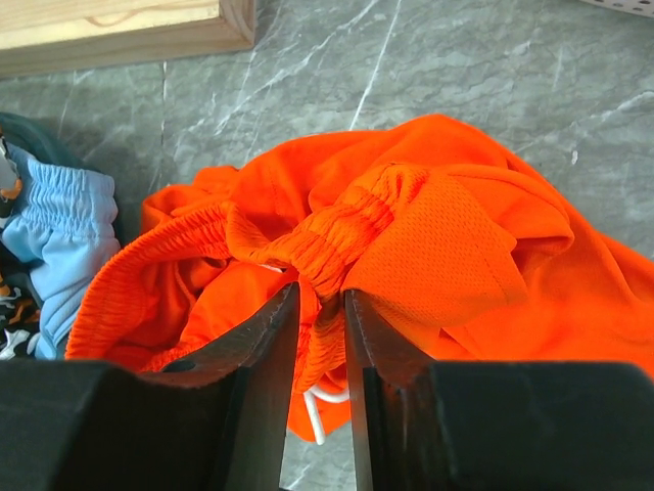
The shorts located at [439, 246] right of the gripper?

Yes

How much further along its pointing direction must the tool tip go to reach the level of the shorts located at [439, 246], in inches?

0.6 in

